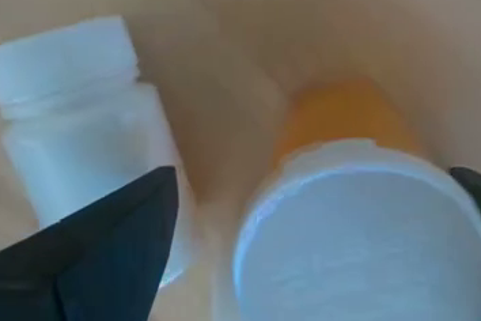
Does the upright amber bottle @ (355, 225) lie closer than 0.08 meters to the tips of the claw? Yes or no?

Yes.

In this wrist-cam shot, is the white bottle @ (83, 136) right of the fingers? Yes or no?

No.

